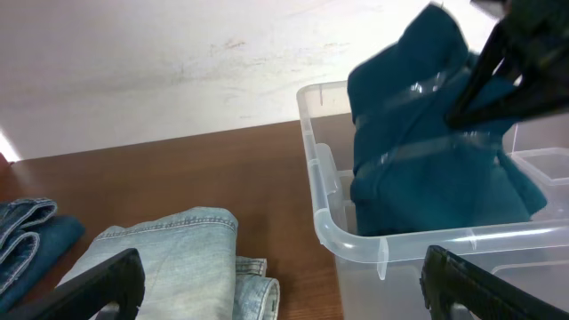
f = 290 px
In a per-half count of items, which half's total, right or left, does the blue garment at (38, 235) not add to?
Right.
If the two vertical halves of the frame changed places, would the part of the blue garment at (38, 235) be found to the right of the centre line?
Yes.
